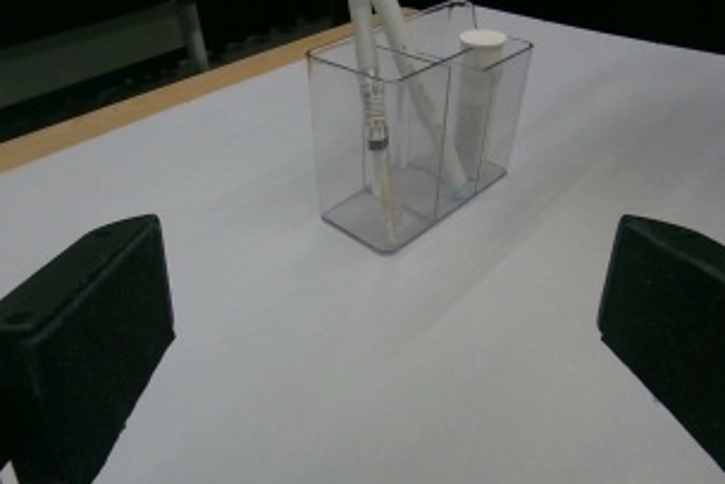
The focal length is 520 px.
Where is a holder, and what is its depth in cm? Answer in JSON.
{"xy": [406, 163], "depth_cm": 26.2}
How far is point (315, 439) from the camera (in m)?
0.211
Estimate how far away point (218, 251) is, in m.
0.306
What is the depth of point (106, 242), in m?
0.086
